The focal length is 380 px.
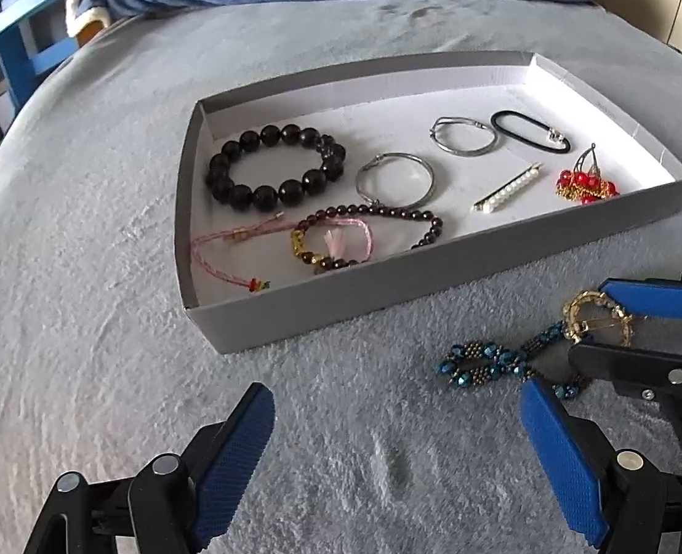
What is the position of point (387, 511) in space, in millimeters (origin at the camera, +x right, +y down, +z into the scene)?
(13, 81, 112)

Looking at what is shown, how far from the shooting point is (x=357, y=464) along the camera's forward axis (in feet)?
0.407

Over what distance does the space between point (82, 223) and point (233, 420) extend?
0.712 ft

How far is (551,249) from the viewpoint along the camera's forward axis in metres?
0.165

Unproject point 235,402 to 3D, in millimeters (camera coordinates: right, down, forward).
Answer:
(-44, 49, 143)

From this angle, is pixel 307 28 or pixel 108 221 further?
pixel 307 28

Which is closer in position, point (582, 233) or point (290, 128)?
point (582, 233)

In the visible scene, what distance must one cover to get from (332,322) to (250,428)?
2.62 inches

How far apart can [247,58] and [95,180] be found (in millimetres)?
230

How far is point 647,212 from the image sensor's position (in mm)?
166

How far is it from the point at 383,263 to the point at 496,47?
41.3 cm

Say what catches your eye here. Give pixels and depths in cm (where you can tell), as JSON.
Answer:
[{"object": "dark garnet-coloured bead strand", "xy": [393, 220]}, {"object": "red-and-gold ornament", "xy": [584, 183], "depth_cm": 18.4}, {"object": "black bead bracelet", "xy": [276, 167]}, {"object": "black hair tie", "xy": [529, 130]}, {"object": "tray", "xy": [369, 306], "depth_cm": 15.5}, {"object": "pink cord bracelet", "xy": [227, 250]}]

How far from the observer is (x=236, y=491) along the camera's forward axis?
3.25 inches

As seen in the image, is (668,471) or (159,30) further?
(159,30)

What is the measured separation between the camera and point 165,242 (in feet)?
0.664

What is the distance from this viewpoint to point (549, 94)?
266mm

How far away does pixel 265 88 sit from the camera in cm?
24.7

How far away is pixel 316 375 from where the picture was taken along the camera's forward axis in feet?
0.483
